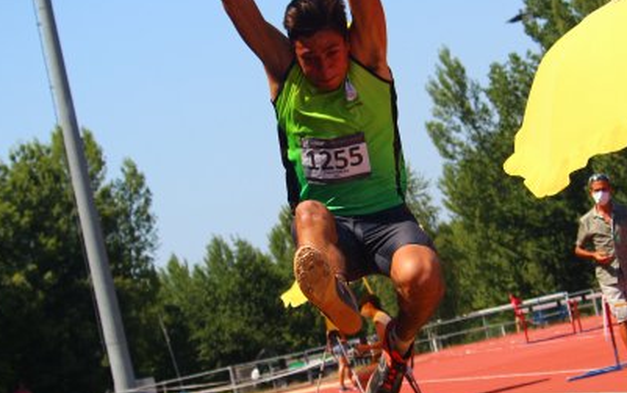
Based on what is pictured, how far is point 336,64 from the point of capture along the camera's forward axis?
576 centimetres

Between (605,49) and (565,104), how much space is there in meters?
0.47

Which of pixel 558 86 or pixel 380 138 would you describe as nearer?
pixel 380 138

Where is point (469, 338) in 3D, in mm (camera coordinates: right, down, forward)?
(5211, 4742, 44358)

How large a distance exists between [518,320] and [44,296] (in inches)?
1230

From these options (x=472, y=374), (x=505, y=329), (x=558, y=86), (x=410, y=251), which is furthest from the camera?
(x=505, y=329)

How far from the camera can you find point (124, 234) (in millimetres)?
71852

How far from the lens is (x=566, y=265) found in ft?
171

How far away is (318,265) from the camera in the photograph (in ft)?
17.5

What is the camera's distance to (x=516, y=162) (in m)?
7.08

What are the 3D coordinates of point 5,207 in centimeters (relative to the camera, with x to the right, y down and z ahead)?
(-1427, 53, 6320)

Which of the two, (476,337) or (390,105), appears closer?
(390,105)

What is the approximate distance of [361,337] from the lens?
22.0ft

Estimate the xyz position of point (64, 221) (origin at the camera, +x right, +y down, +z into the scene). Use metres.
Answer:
(-11.64, 1.19, 63.65)

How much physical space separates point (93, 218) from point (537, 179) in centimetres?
2799

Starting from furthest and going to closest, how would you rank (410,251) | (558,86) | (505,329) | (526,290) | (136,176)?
(136,176) > (526,290) > (505,329) > (558,86) > (410,251)

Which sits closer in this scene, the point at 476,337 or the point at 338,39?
the point at 338,39

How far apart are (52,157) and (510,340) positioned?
35.0 m

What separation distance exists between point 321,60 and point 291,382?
38.0 m

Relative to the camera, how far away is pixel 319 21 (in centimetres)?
576

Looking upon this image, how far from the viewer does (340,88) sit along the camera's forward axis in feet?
19.0

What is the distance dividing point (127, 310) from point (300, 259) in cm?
6130

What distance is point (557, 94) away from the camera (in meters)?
7.21
